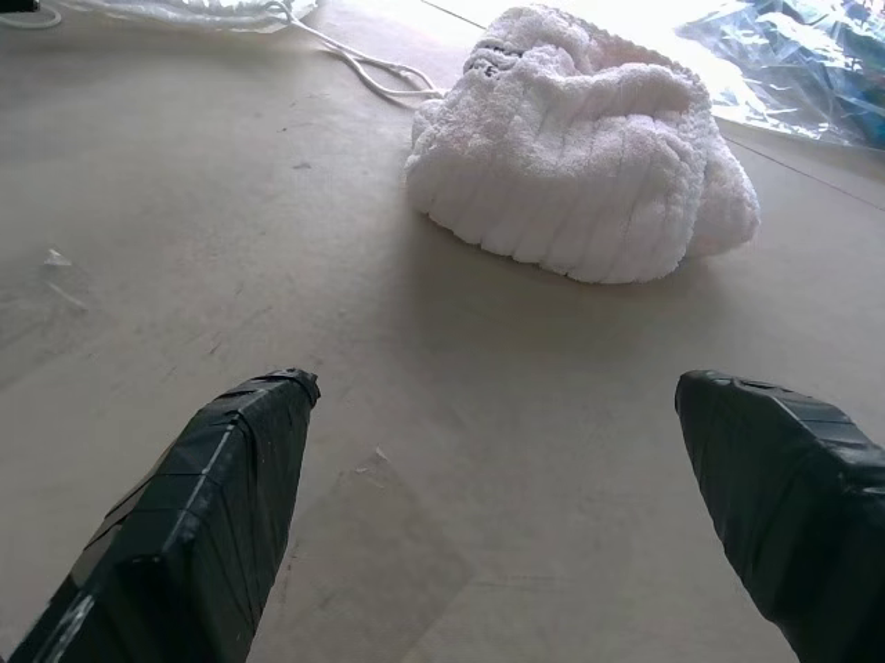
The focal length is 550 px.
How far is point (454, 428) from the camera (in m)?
0.167
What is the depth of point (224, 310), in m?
0.192
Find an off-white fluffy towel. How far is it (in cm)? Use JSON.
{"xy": [575, 158], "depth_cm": 19.7}
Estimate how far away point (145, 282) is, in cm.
19.6
